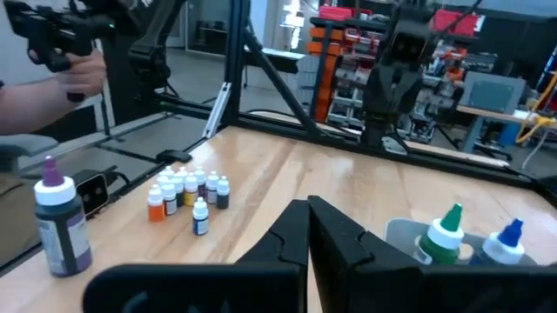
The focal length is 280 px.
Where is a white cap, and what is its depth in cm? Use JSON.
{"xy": [200, 205], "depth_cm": 33.9}
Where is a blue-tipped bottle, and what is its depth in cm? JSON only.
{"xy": [501, 252], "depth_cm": 24.3}
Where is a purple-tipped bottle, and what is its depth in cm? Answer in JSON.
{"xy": [58, 209], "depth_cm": 24.3}
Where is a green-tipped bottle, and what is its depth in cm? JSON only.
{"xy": [438, 251], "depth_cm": 25.9}
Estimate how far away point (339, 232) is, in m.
0.074
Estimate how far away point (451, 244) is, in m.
0.256
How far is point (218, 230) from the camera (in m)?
0.363
